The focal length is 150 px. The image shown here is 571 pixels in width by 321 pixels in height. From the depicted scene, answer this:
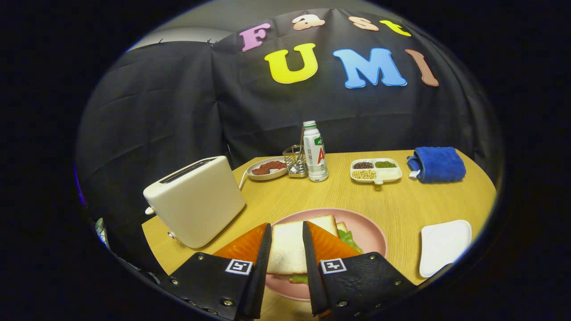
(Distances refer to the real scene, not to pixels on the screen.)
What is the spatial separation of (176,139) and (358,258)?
1020 millimetres

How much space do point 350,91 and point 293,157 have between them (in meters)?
0.49

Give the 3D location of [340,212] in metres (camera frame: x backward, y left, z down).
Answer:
(-0.263, -0.099, 0.105)

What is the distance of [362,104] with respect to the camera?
592 millimetres

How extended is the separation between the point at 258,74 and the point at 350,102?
59.3cm

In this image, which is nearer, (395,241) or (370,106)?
(395,241)

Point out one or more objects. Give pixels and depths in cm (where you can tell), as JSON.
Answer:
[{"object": "leafy greens", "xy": [350, 240]}, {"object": "top bread slice", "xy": [289, 249]}, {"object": "pink plate", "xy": [374, 231], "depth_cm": 18.9}]

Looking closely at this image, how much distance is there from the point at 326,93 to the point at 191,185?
2.385 ft

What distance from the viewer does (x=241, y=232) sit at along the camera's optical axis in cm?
29.1

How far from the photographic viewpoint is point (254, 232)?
11.4 centimetres

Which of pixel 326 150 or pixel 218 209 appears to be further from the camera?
pixel 326 150

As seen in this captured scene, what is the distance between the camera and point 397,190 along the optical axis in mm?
298

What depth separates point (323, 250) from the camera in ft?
0.28

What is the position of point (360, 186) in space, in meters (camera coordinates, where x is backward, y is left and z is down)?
(-0.367, -0.196, 0.063)

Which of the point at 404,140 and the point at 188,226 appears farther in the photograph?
the point at 404,140

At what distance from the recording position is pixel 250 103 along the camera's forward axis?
831 millimetres

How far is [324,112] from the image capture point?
69.0cm

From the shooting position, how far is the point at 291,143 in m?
0.83
